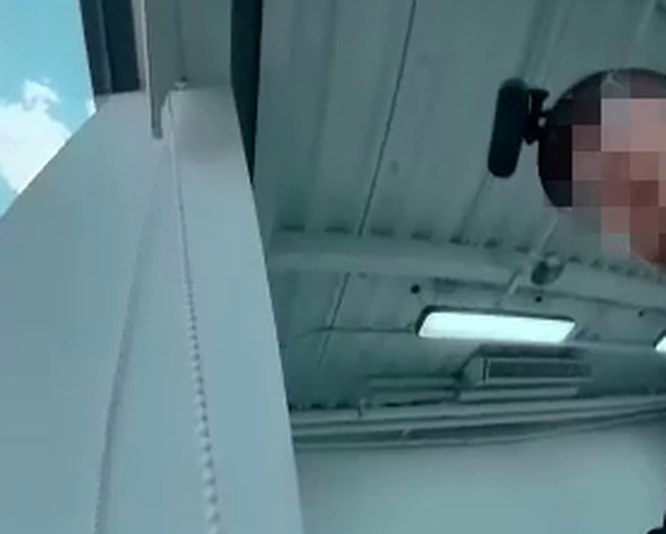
Where along the depth axis is the spot at (x=155, y=277), counting from the camera? Report lengths in meters. Roughly is fine.

approximately 0.3 meters

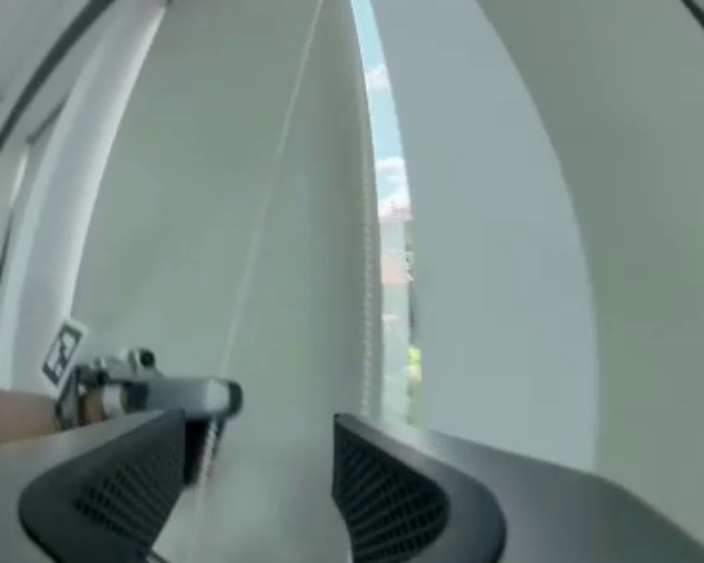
Where along the depth axis is the spot at (x=271, y=428), counting from the camera? Report lengths in meters. Roughly is fine.

approximately 0.3 meters

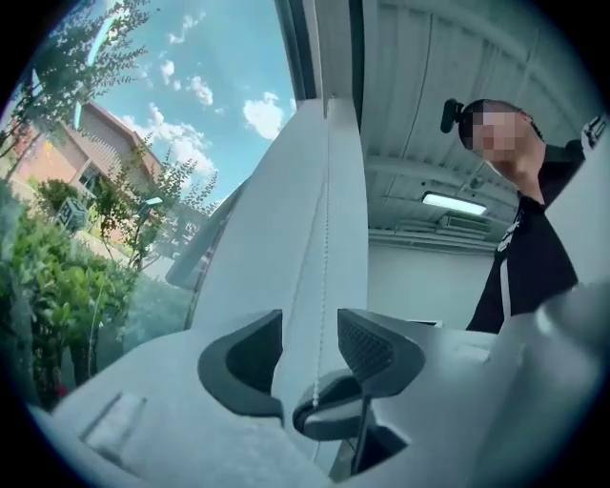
Where along the depth axis is the spot at (x=336, y=251), counting from the camera? Report lengths in meters. Roughly is fine.

approximately 0.3 meters

